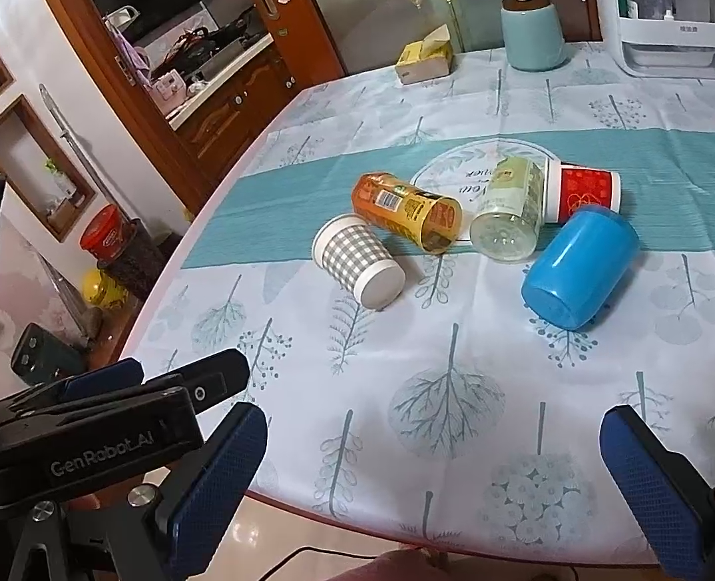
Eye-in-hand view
Using depth, how far is point (461,474) from point (144,120), in centimetres? I'd say 176.1 cm.
Using depth, how far is point (313,508) from point (379,359), in centimetres? I'd say 18.2 cm.
Using depth, how far is point (266,521) from point (678,338), in centimetres? I'd say 138.3 cm.
Answer this for the image: point (313,508) closer to the camera than point (333,133)? Return a boolean. True
